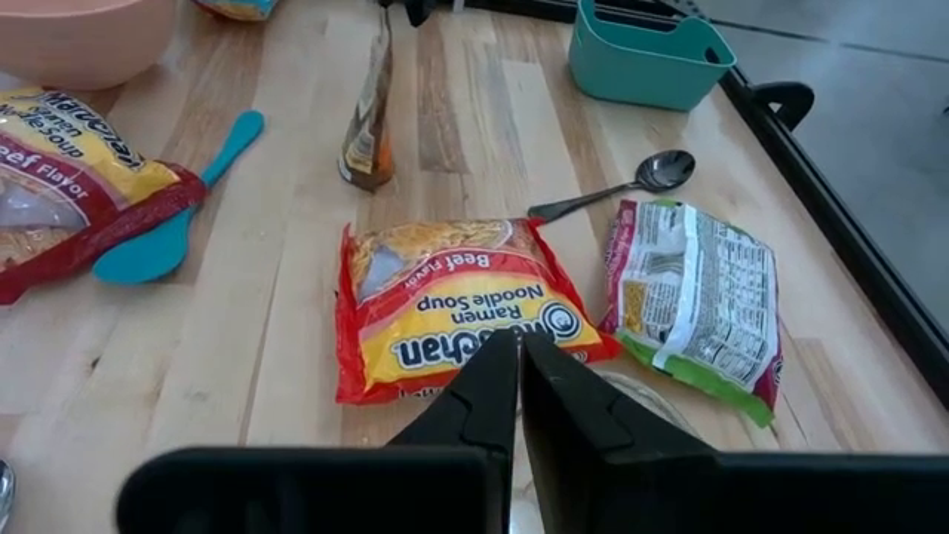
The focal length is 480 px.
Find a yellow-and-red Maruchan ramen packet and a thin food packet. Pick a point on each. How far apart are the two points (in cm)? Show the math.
Yellow-and-red Maruchan ramen packet: pixel (442, 281), depth ≈ 25.7 cm
Thin food packet: pixel (690, 318), depth ≈ 27.5 cm
Offset in the image plane ≈ 14.2 cm
Depth offset = 27.5 − 25.7 = 1.8 cm
Straight-line distance = √(offset in the image plane² + depth offset²) = √(14.2² + 1.8²) = 14.3 cm
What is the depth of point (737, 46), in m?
2.856
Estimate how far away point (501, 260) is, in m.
0.276
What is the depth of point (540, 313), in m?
0.255
